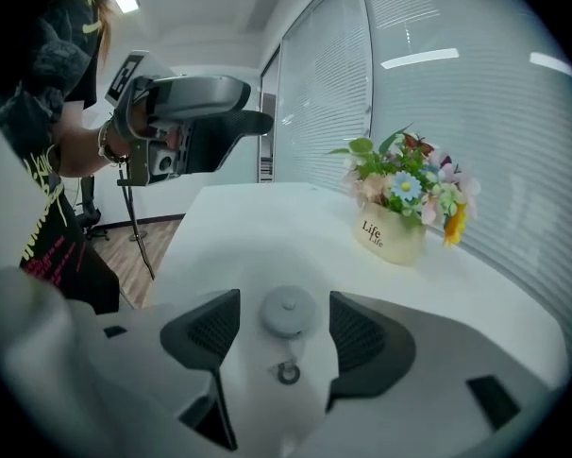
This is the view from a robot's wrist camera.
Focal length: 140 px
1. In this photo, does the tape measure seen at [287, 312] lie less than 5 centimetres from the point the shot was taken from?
no
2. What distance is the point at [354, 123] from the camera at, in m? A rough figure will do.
About 0.48 metres from the camera.
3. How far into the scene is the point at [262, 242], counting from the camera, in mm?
Close to 233 millimetres.
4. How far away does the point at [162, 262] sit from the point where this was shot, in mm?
165 millimetres.
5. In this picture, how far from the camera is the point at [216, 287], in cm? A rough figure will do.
Somewhere near 14 centimetres.
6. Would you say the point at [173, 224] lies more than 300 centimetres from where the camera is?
no
